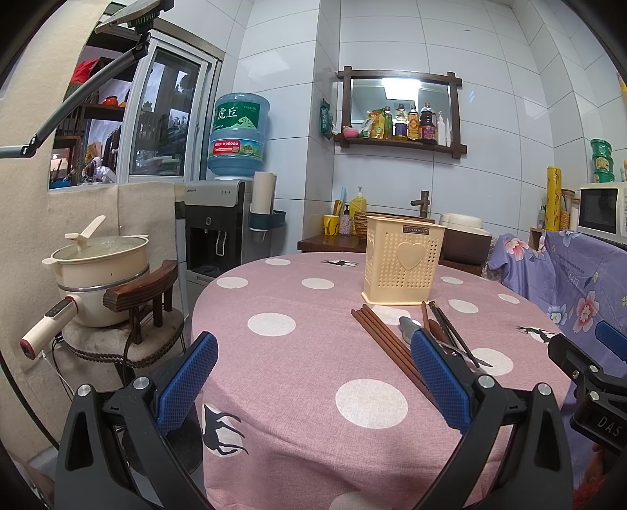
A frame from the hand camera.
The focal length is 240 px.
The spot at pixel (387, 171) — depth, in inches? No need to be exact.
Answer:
50 in
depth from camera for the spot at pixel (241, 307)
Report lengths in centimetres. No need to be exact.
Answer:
38 cm
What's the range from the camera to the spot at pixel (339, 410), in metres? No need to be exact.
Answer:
0.18 m
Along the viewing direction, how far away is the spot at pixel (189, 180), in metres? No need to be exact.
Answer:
1.00 m
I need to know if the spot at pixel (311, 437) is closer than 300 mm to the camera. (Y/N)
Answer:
Y
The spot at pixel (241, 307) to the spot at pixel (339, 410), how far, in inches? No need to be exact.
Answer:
10 in
